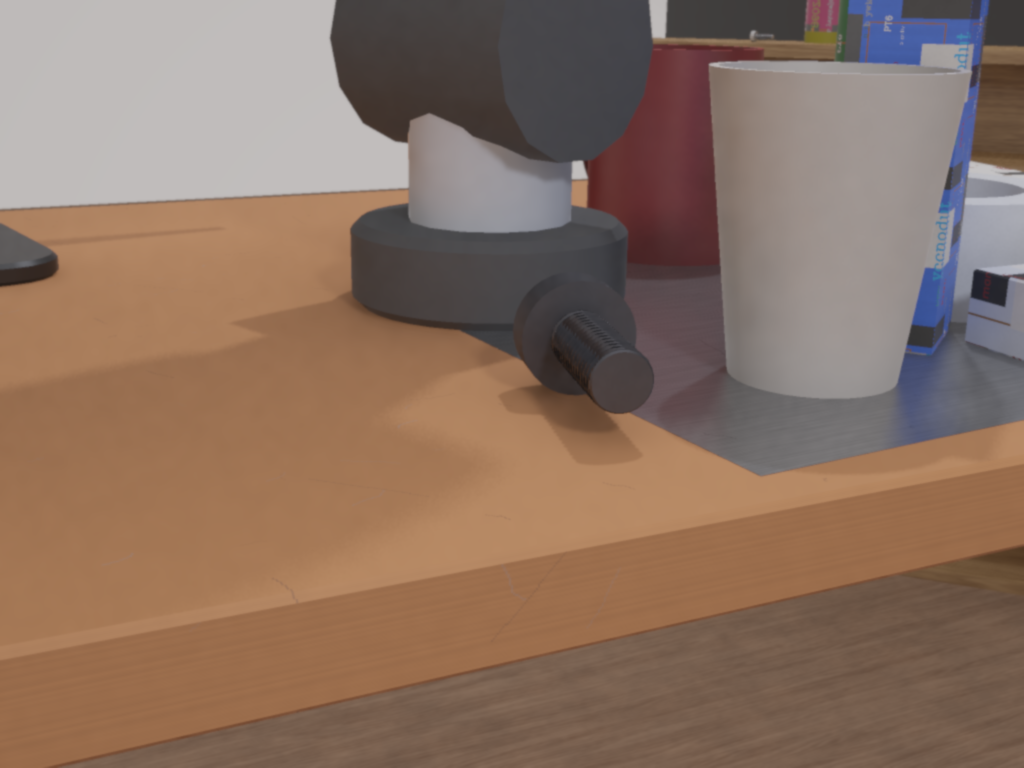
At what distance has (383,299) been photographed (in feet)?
1.644

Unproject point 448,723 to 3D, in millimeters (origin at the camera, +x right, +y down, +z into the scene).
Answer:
(-69, 366, 1368)

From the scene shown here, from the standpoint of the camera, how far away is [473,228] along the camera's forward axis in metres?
0.501

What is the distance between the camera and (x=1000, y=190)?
57.1cm

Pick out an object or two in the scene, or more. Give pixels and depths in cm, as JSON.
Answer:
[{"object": "bolt", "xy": [583, 342], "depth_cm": 37.6}]

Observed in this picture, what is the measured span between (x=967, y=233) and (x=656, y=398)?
0.582 ft

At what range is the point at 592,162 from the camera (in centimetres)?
63.5

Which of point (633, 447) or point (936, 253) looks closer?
point (633, 447)

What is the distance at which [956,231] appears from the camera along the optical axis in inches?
18.84

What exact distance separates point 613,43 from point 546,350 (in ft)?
0.502

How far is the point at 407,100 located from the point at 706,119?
168 mm

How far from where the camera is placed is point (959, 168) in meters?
0.461

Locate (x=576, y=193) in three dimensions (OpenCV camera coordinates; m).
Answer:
(0.043, -0.128, 0.850)

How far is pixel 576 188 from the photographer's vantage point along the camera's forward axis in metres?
0.873

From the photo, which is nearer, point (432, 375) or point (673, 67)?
point (432, 375)

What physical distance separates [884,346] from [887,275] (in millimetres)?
25

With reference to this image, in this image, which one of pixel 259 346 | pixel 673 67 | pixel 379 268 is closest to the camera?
pixel 259 346

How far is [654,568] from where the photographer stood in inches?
12.37
